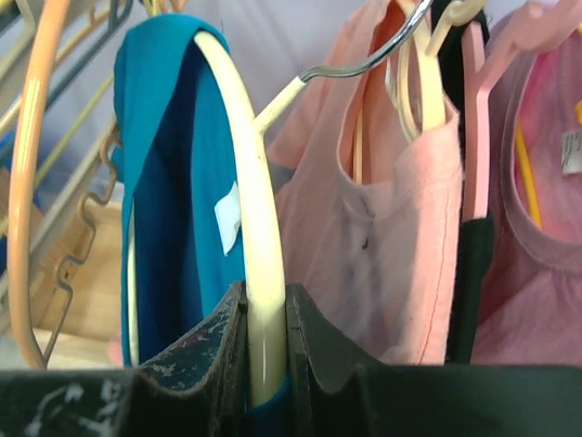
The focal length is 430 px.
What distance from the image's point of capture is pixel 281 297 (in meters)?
0.125

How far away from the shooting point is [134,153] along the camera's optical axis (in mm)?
240

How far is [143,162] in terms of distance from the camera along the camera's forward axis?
0.763 ft

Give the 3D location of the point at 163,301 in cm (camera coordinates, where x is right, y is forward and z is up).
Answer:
(-7.6, 24.9, -5.0)

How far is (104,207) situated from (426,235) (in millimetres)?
602

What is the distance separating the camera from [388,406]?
1.31 inches

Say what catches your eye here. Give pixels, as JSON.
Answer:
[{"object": "pale cream hanger", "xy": [258, 216]}]

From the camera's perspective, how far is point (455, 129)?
0.218 m

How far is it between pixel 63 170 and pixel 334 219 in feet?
1.992

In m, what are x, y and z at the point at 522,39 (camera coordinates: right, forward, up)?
(0.116, 0.215, 0.089)

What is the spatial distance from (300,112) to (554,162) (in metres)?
0.262

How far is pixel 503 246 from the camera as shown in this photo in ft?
1.046

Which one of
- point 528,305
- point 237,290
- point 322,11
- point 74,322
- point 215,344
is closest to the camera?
point 215,344

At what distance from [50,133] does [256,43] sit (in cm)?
39.3

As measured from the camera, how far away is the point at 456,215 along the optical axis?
0.669 feet

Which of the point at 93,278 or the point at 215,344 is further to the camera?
the point at 93,278

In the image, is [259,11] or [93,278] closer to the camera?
[259,11]

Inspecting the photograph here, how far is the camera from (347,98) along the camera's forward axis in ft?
1.057
